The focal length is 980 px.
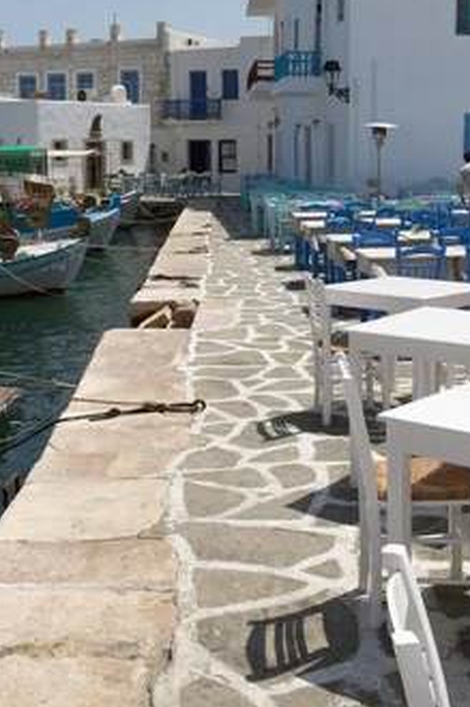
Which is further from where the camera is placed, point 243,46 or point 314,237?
point 243,46

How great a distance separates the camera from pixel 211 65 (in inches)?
1621

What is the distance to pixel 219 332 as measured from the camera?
9957 millimetres

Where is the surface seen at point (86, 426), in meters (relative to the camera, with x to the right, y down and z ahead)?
(-1.00, 0.48, 6.74)

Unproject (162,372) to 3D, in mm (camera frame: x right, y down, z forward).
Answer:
(-604, 153, 8199)

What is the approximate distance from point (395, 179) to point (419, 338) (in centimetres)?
1759

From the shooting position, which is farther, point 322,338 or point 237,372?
point 237,372

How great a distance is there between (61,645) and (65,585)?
1.72ft

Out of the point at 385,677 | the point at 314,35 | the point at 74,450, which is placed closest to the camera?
the point at 385,677

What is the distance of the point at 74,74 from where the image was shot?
4307cm

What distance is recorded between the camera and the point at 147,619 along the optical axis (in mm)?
4005

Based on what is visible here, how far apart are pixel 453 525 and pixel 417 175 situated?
18.4 metres

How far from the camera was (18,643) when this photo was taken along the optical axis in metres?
3.85

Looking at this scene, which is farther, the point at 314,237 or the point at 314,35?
the point at 314,35

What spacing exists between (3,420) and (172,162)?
1259 inches

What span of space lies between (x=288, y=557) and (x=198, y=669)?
1.02 meters

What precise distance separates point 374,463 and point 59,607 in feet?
4.69

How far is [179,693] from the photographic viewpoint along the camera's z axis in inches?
138

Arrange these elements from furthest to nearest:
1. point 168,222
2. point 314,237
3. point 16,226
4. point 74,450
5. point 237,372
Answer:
point 168,222
point 16,226
point 314,237
point 237,372
point 74,450

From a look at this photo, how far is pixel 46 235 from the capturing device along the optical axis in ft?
72.4

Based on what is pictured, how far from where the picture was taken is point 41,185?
2252 centimetres

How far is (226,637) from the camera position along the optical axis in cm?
390

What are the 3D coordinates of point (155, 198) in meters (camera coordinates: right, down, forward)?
(-3.06, -5.95, 37.42)
